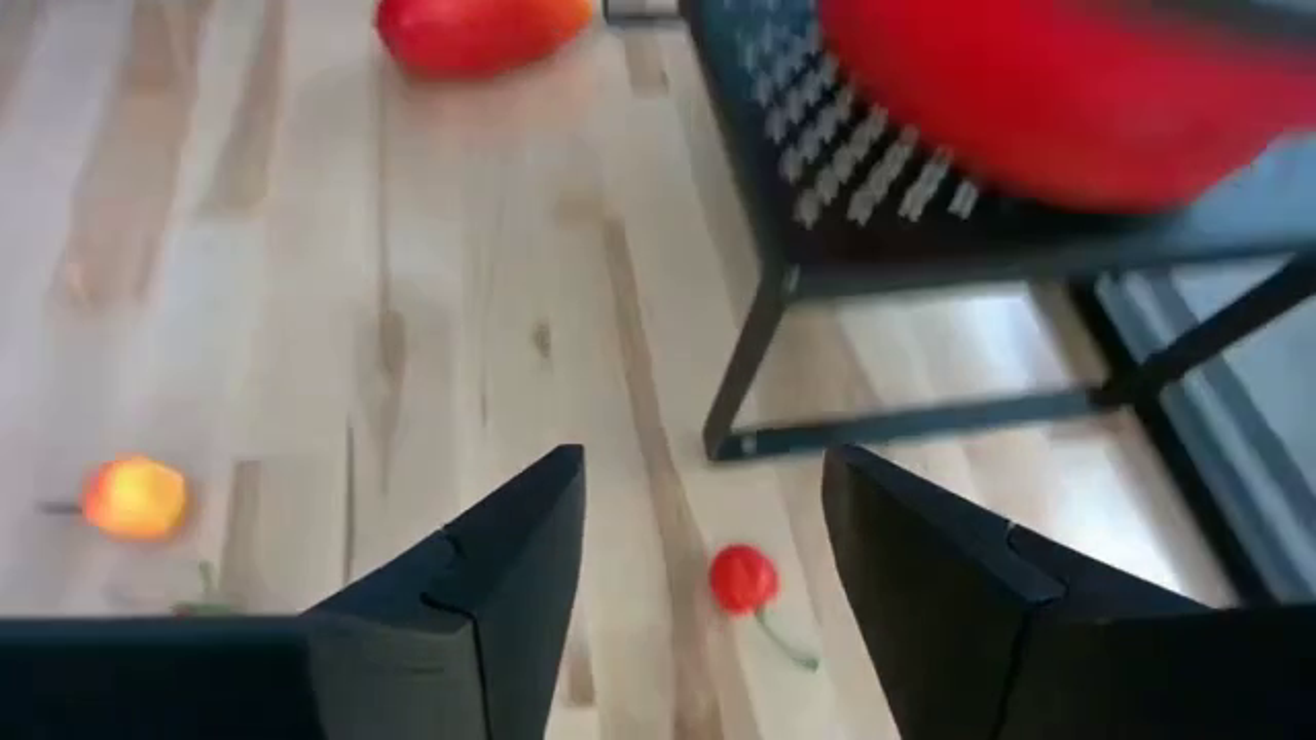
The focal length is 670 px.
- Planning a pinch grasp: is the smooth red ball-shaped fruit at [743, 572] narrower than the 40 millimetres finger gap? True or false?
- True.
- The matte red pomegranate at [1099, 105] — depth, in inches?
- About 5.5 inches.
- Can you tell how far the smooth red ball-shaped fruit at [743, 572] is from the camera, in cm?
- About 24.6 centimetres.
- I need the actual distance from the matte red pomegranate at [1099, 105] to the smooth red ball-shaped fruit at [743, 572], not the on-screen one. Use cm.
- About 17.9 centimetres.
